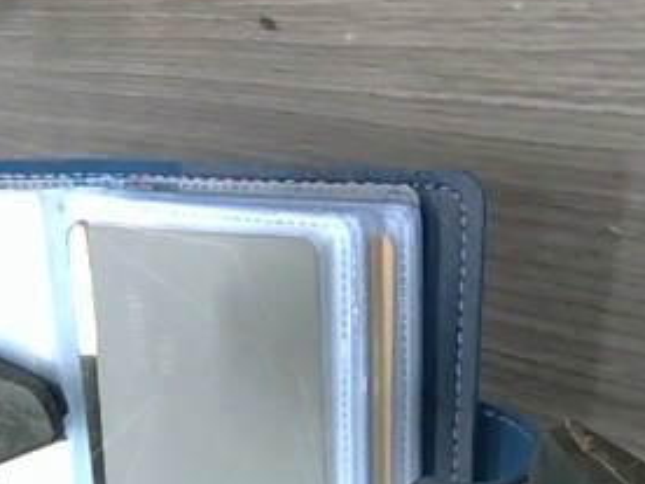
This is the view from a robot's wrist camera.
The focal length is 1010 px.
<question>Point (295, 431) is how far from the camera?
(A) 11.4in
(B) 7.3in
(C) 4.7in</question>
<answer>B</answer>
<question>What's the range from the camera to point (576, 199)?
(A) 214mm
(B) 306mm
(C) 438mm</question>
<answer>A</answer>
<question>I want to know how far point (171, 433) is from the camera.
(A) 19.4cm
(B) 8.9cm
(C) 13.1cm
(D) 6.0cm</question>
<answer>A</answer>
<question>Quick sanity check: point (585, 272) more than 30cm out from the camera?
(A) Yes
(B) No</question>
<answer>B</answer>
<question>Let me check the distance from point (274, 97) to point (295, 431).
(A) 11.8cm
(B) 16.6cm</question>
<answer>A</answer>
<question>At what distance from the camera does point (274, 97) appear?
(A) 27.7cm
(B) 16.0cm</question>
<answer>A</answer>
